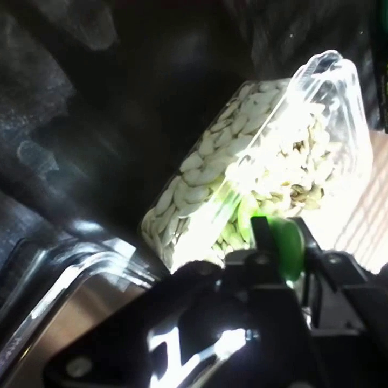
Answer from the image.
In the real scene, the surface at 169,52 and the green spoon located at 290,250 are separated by 5.8 inches, point to point.
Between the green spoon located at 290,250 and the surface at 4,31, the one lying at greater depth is the surface at 4,31.
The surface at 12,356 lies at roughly 8.9 inches from the camera.
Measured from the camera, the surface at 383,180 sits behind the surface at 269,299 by 17.9 inches.
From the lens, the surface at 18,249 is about 8.2 inches away.
